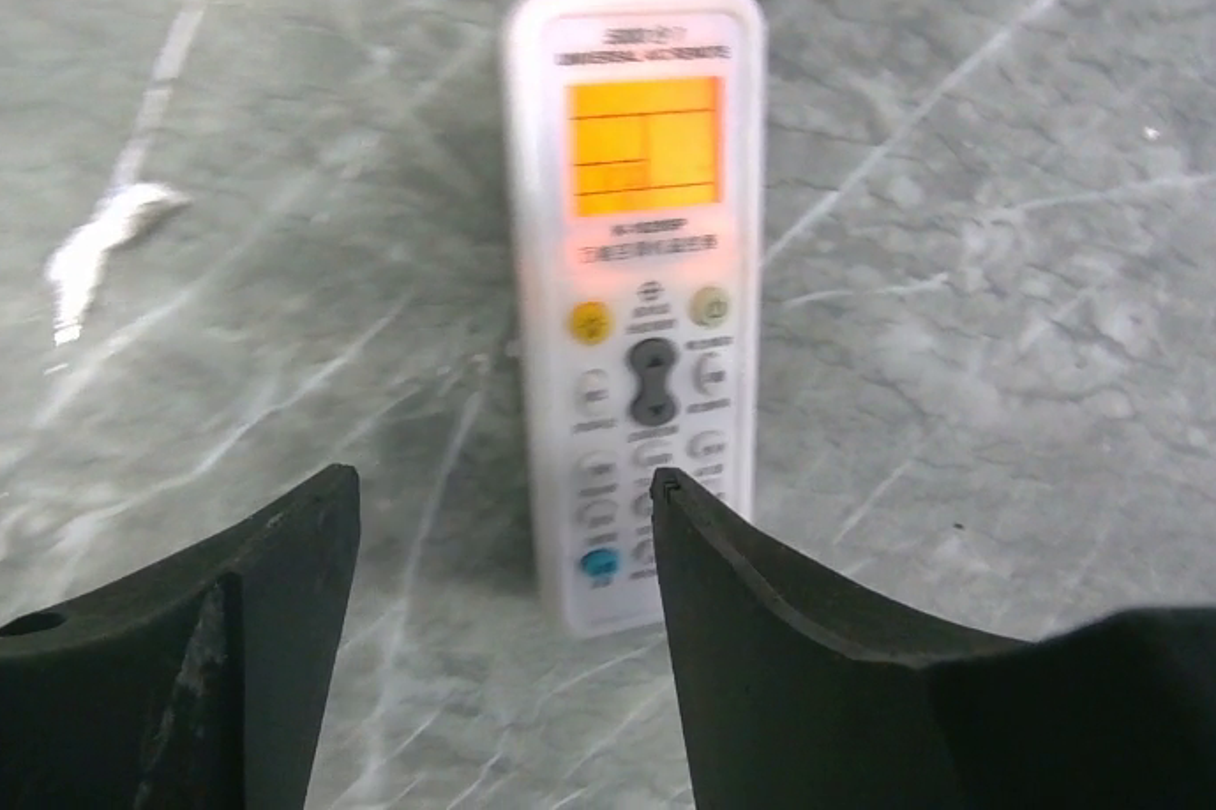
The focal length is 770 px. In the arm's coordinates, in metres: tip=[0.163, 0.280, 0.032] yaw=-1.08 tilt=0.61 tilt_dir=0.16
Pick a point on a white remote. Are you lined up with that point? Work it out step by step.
White remote: at (634, 59)
Where the gripper would land if it went straight down: (482, 434)
Offset right in the image ≈ 0.025 m
Offset up in the image ≈ 0.076 m
Image right, in the arm's axes = (cos(yaw), sin(yaw)) = (cos(-1.08), sin(-1.08)) = (0.471, -0.882)
Image up, in the arm's axes = (-sin(yaw), cos(yaw)) = (0.882, 0.471)
Move = offset right × image right + offset up × image up = 0.025 × (0.471, -0.882) + 0.076 × (0.882, 0.471) = (0.079, 0.014) m
New position = tip + move = (0.163, 0.280) + (0.079, 0.014) = (0.242, 0.294) m
Distance to move = √(0.079² + 0.014²) = 0.080 m
Lined up (within 0.02 m)? 0.080 ≥ 0.02, so no
